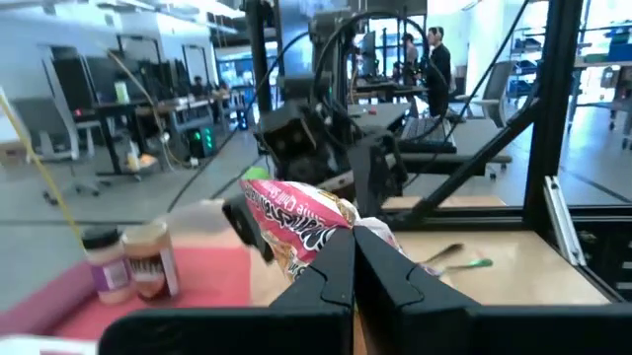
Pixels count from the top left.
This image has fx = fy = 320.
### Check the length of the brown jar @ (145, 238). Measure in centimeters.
10.6 centimetres.

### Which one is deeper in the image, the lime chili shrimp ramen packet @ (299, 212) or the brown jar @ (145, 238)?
The brown jar.

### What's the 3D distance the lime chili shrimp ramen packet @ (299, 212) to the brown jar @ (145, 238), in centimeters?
38.8 centimetres.

